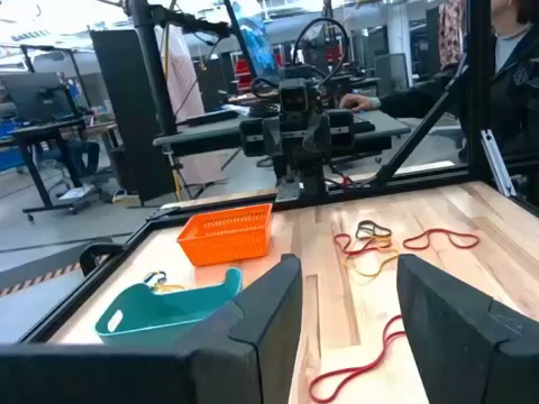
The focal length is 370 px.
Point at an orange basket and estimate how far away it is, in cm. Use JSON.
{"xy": [226, 235], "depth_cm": 57.8}
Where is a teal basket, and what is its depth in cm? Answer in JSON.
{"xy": [146, 313], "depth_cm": 46.0}
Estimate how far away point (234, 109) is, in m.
1.30
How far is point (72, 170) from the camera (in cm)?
416.5
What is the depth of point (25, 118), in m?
3.53
